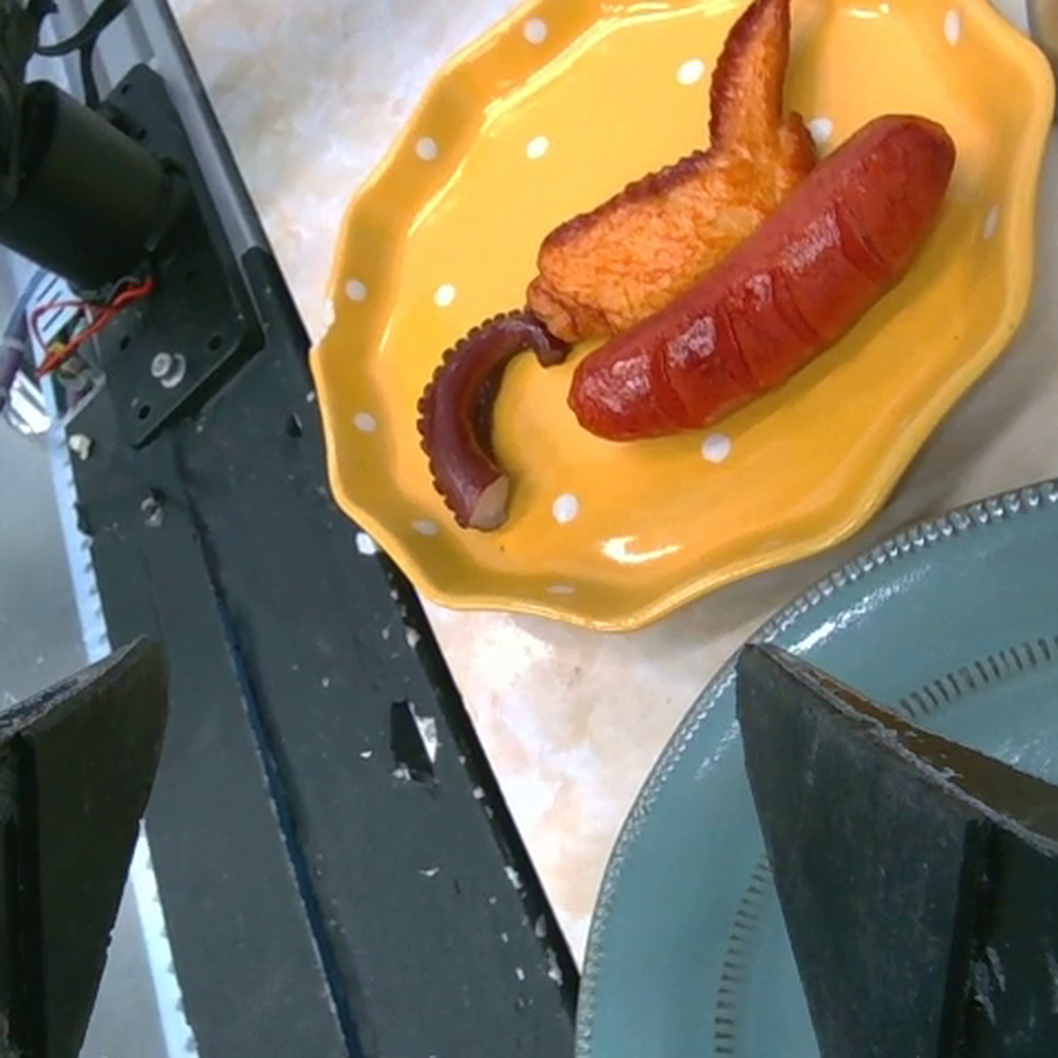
1. Which way across the photo must the sausage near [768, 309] be dragged so that it reaches the yellow dotted plate near [567, 104]? Answer right or left. Format: JSON
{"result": "left"}
2. In the image, should the yellow dotted plate near [567, 104] move up or down to reach the sausage? Format: JSON
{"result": "down"}
3. For grasp planning: is the width of the sausage more than 10 mm? Format: JSON
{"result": true}
